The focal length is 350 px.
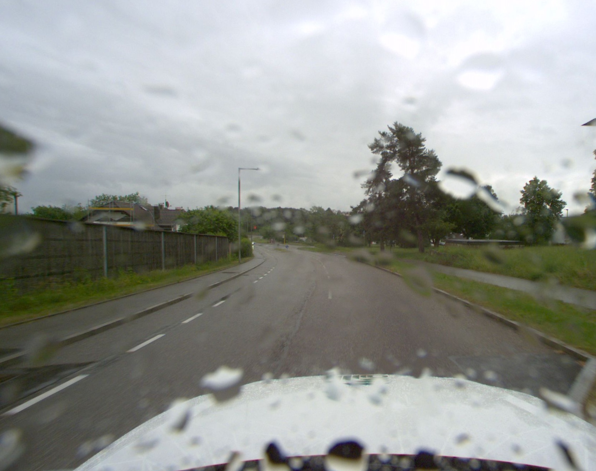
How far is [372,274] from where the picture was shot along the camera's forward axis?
16.9 m

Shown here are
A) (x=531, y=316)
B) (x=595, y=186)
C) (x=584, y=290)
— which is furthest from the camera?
(x=595, y=186)

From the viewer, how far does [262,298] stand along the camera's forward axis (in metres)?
10.8

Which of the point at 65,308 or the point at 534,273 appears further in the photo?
the point at 534,273

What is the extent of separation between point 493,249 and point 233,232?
25.0 metres

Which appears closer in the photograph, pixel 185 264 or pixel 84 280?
pixel 84 280

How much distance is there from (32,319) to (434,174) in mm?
39958

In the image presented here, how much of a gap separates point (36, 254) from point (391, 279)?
11.6 m

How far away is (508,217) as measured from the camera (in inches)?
1541

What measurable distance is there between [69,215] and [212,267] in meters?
30.5

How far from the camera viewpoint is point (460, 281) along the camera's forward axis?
11.2 metres

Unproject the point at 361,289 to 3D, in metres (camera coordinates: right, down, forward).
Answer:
(2.24, 1.84, 11.64)

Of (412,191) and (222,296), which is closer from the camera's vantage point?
(222,296)

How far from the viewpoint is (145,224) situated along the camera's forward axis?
161ft

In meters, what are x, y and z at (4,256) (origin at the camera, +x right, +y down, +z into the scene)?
(-7.09, 0.52, 9.94)

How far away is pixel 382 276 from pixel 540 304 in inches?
338

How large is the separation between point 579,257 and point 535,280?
263 centimetres

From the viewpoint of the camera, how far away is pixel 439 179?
38441 mm

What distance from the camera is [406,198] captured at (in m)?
36.5

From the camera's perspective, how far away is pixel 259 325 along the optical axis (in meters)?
7.15

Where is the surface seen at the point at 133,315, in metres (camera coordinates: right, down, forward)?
(-3.74, 1.85, 8.88)

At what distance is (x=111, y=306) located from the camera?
979cm

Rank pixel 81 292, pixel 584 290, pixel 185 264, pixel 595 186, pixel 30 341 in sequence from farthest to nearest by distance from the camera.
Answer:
pixel 595 186 → pixel 185 264 → pixel 81 292 → pixel 584 290 → pixel 30 341
